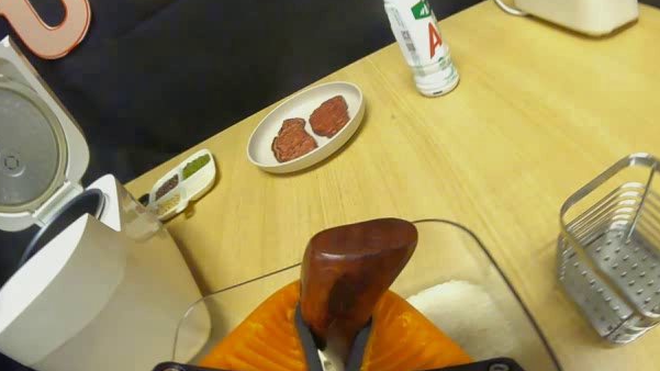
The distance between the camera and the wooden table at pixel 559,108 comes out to 32 cm.
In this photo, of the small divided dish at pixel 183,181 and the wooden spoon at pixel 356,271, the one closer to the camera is the wooden spoon.
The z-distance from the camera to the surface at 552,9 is 39 cm.
